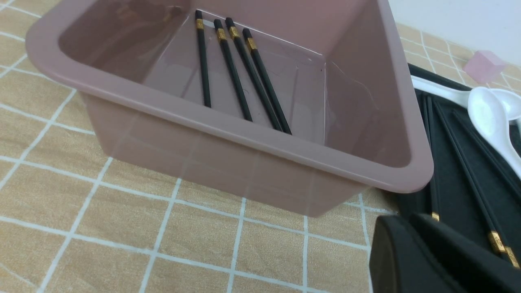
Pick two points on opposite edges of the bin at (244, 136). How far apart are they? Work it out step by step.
Physical size ≈ 21.0 cm
Edges: (86, 108), (418, 108)
Apparent size = 418 − 86 = 332 px
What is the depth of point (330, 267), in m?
0.251
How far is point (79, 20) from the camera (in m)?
0.203
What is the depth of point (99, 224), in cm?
21.9
